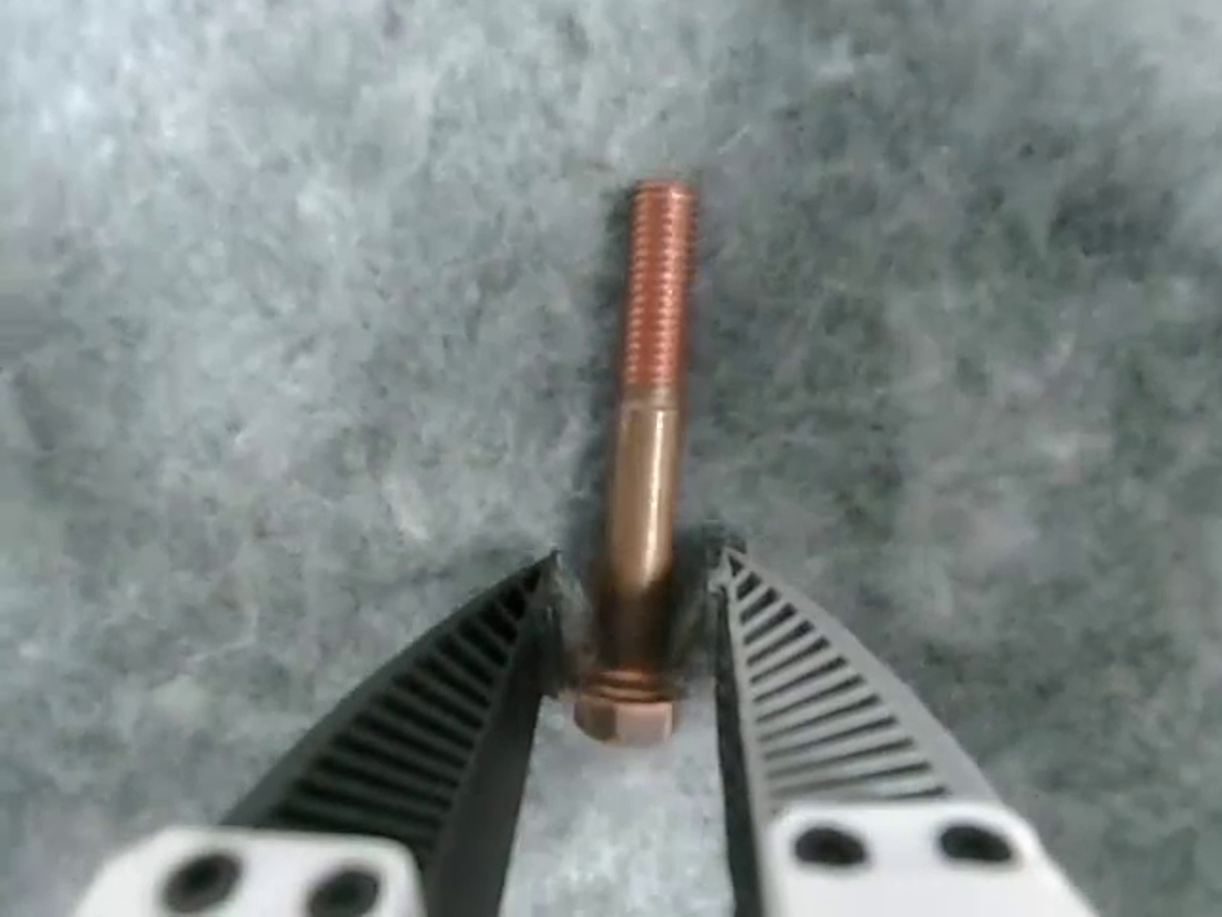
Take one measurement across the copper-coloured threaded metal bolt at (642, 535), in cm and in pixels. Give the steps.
Actual size ≈ 7.3 cm
Endpoints: (620, 742), (682, 182)
Size in pixels = √((682 − 620)² + (742 − 182)²) = 563 px
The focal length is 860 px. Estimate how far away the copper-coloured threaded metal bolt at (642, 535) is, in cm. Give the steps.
Depth = focal length × actual size / size in pixels = 860 × 7.3 / 563 = 11.2 cm
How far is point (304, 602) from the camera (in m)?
0.130
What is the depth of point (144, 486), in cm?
13.0
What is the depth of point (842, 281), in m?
0.115
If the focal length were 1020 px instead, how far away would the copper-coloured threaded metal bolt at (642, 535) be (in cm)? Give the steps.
Depth = focal length × actual size / size in pixels = 1020 × 7.3 / 563 = 13.2 cm
